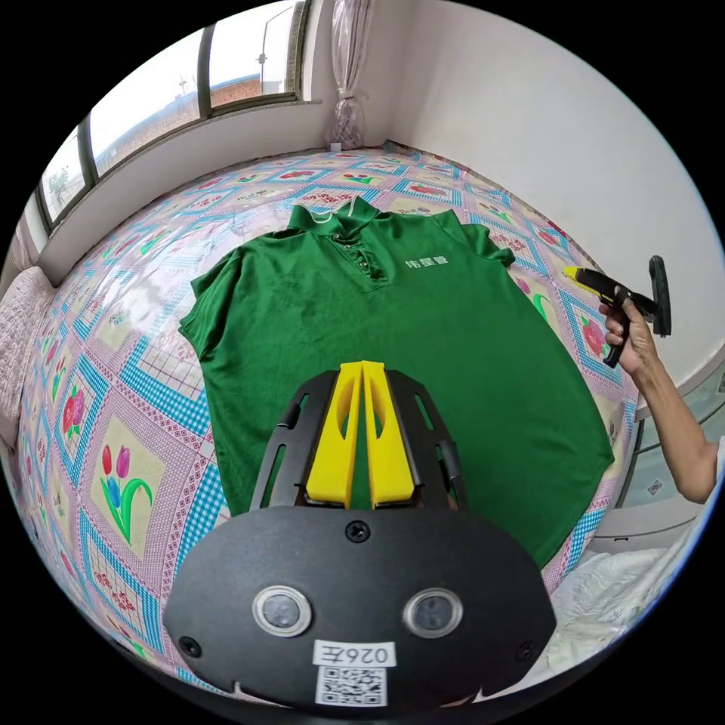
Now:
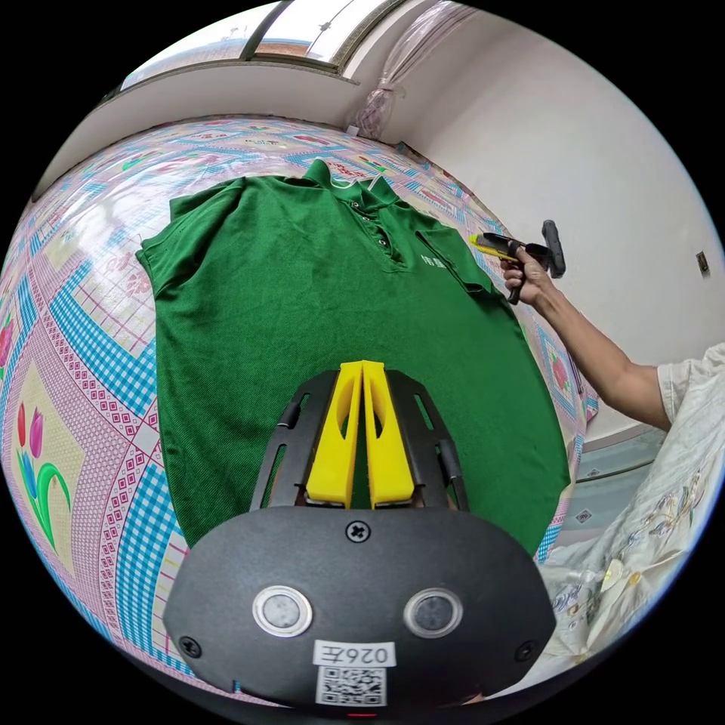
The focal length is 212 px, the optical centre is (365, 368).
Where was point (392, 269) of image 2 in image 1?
[372, 288]
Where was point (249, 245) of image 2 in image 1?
[255, 305]
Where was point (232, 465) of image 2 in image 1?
[256, 459]
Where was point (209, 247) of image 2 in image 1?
[227, 315]
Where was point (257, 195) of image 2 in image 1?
[254, 259]
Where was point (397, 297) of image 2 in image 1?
[377, 313]
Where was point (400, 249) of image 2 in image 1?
[381, 264]
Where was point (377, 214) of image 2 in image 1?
[359, 235]
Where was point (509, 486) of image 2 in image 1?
[514, 473]
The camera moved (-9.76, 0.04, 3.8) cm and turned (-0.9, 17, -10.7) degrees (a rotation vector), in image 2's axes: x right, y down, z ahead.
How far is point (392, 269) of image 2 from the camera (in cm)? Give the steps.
Same point in image 1: (372, 288)
Lens distortion: small
Corrected for the turn = (372, 288) rotated by (0.9, -17, 10.7) degrees = (324, 279)
Shift in x = 324 - 392 = -68 px
Pixels from centre = 324 - 365 = -41 px
Depth = (focal length * move right - pixels from centre * move ahead) / shift = (212 * (-9.76) - (-41) * 3.8) / (-68) = (-2069.12 - (-155.8)) / (-68) = -1913.32 / (-68) = 28.1 cm
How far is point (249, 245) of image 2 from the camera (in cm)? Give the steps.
Same point in image 1: (255, 305)
Lens distortion: too large to triangulate
Estimated depth: about 19.4 cm
